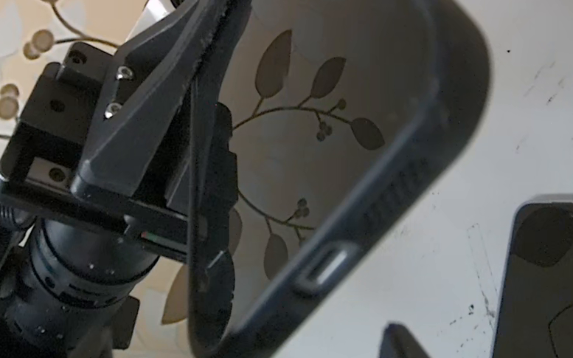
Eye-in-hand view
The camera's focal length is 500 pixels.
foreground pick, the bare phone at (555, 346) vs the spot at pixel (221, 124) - the spot at pixel (221, 124)
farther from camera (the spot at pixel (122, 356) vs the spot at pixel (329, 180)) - the spot at pixel (122, 356)
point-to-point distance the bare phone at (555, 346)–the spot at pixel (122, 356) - 21.8 inches
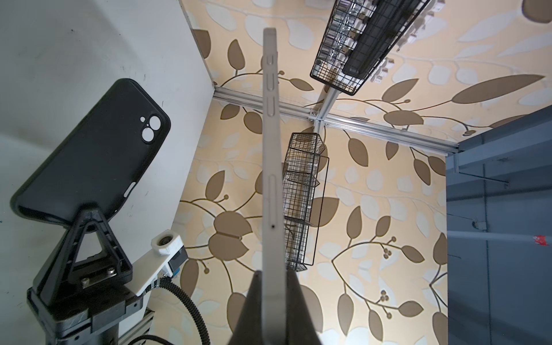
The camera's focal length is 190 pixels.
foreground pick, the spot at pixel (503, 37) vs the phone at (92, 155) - the phone at (92, 155)
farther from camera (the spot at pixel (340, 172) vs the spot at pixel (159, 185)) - the spot at pixel (340, 172)
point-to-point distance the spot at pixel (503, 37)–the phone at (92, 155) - 27.4 inches
